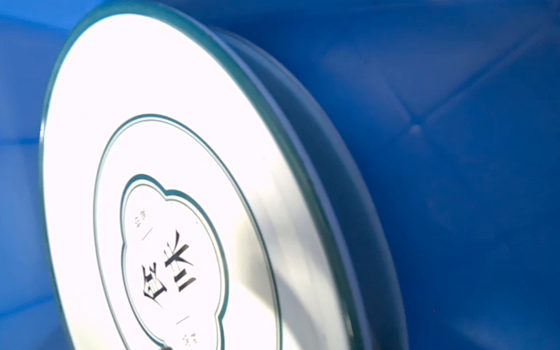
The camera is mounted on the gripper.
(1) Could you estimate how far the white emblem plate at x=167, y=200 is from the camera? Use centimeters. Leave out the unit.
Solution: 12.8
(2) Next, the distance between the spot at x=55, y=227 and the white emblem plate at x=167, y=200. Use centimeters. Leave out the unit.
Solution: 10.1
(3) Of the two, the spot at x=407, y=143 and the spot at x=55, y=227, which one is farther back?
Solution: spot at x=55, y=227
(4) Estimate depth: the spot at x=76, y=238. Use centimeters. Leave out the unit.
Solution: 17.8
(5) Check whether the distance from the camera to the spot at x=9, y=197 is below 35 cm. Reply YES or NO.
Solution: YES
(6) I want to know how far the spot at x=100, y=83 is from the camera. Use centimeters. Leave out the unit.
Solution: 12.7
